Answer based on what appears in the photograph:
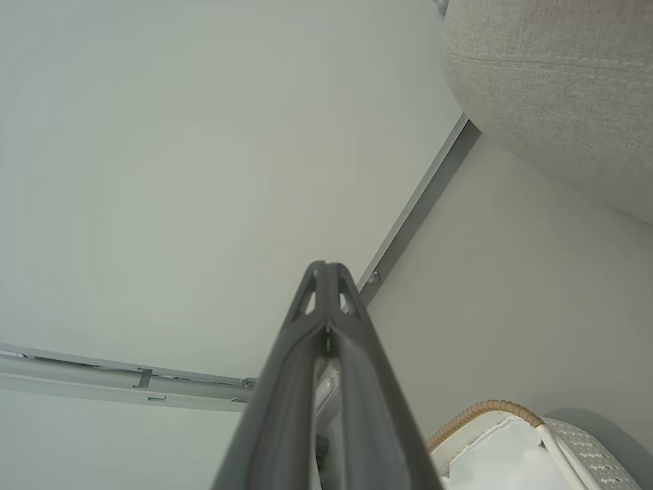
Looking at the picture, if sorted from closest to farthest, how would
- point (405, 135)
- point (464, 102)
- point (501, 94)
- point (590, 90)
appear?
1. point (590, 90)
2. point (501, 94)
3. point (464, 102)
4. point (405, 135)

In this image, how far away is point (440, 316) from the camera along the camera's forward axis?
2.210 ft

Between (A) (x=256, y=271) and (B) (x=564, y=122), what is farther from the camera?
(A) (x=256, y=271)

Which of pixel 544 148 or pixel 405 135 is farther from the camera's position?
pixel 405 135

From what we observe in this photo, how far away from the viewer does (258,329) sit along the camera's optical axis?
0.839m

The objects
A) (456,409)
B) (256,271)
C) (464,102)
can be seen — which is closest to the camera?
(464,102)

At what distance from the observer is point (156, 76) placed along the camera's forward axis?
0.516 meters

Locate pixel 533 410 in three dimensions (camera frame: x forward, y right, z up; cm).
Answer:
(46.9, 29.0, -23.2)

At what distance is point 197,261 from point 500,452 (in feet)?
2.000

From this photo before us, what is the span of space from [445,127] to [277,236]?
404mm

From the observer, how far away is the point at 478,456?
1.383 feet

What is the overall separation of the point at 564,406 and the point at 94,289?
2.767 feet

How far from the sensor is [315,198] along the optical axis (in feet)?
2.248

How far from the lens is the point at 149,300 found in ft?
2.375

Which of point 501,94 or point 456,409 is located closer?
point 501,94

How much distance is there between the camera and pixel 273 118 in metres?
0.588

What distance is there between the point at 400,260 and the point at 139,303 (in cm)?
61.4

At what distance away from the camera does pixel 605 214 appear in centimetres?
45.9

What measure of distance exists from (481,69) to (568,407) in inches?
16.95

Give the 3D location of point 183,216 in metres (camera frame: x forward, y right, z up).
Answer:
(0.644, -0.278, 0.055)

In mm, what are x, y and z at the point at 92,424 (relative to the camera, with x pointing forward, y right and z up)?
(629, -461, -353)

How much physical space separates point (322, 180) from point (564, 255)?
16.64 inches

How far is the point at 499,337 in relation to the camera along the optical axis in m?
0.548
